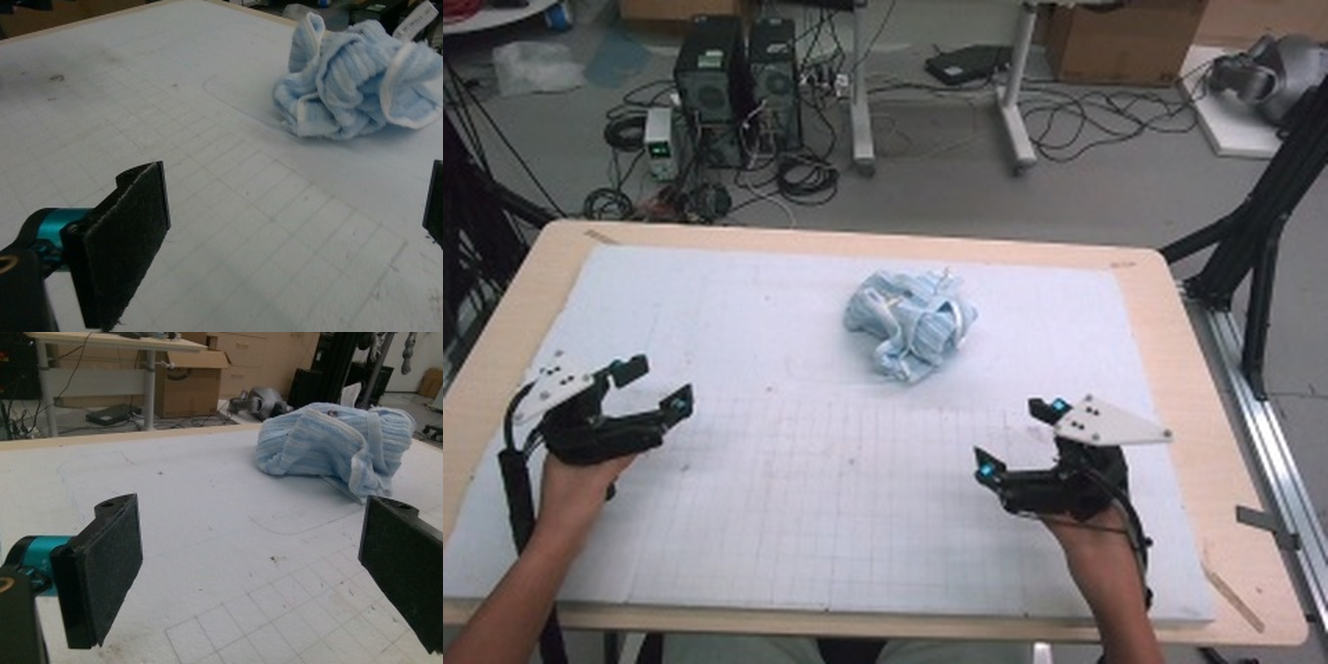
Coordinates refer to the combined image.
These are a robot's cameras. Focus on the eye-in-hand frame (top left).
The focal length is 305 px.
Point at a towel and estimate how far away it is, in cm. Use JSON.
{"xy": [358, 77], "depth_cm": 23.0}
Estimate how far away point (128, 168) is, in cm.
25.5
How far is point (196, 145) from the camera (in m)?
0.275
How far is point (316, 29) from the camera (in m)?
0.294
